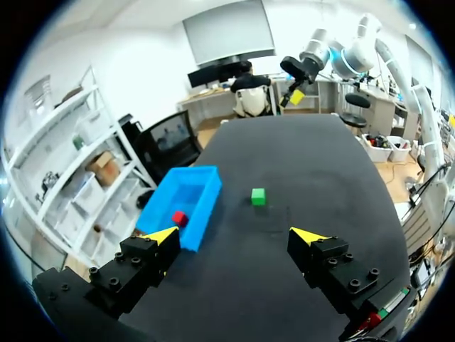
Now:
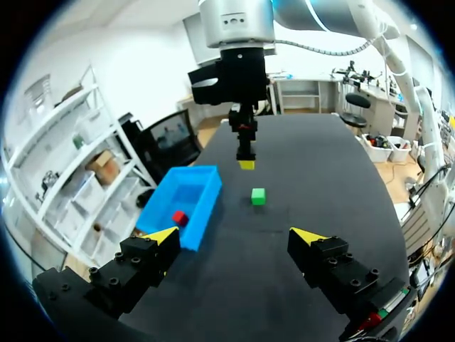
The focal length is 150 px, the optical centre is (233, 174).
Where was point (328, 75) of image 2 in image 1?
[328, 76]
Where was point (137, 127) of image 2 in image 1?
[137, 128]
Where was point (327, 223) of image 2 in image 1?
[327, 223]
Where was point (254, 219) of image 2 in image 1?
[254, 219]
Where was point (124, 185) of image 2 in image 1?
[124, 186]
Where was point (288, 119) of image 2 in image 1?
[288, 119]
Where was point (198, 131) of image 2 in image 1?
[198, 132]
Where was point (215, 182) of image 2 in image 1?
[215, 182]
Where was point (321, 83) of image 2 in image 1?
[321, 84]
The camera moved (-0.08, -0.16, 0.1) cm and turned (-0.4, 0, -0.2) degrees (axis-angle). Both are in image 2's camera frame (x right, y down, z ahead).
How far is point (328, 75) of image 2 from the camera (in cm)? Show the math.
Match in image 1: (328, 76)
Lens distortion: too large to triangulate
Depth ≈ 189.4 cm
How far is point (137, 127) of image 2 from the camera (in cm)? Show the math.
Match in image 1: (137, 128)
Lens distortion: too large to triangulate
Depth ≈ 146.6 cm
